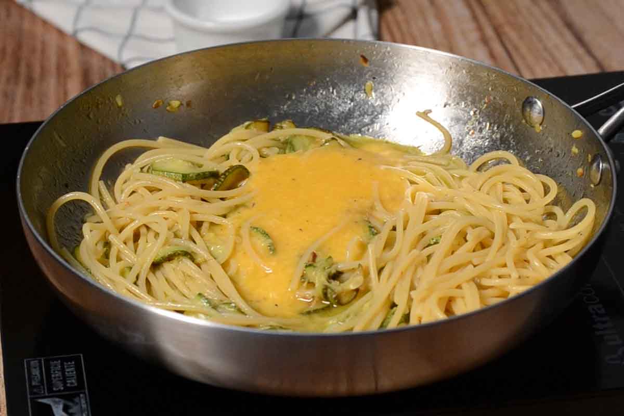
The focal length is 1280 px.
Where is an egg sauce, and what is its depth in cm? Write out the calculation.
Pixel: (309, 216)
Edge pixels: (236, 288), (381, 143)
Apparent span = sqrt((381 - 236)^2 + (288 - 143)^2) = 205 px
Real span: about 10.2 cm
Distance from the camera = focal length * real span / apparent span = 1280 * 10.2 / 205 = 63.7 cm
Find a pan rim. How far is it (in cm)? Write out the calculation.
Pixel: (312, 335)
Edge pixels: (20, 212), (614, 195)
Apparent span = sqrt((614 - 20)^2 + (212 - 195)^2) = 594 px
Real span: about 25.2 cm
Distance from the camera = focal length * real span / apparent span = 1280 * 25.2 / 594 = 54.3 cm
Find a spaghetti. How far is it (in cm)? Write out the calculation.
Pixel: (320, 228)
Edge pixels: (47, 224), (589, 235)
Apparent span = sqrt((589 - 47)^2 + (235 - 224)^2) = 542 px
Real span: about 26.9 cm
Distance from the camera = focal length * real span / apparent span = 1280 * 26.9 / 542 = 63.5 cm
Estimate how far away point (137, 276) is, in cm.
62.6
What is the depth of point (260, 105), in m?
0.735
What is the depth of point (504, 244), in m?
0.634
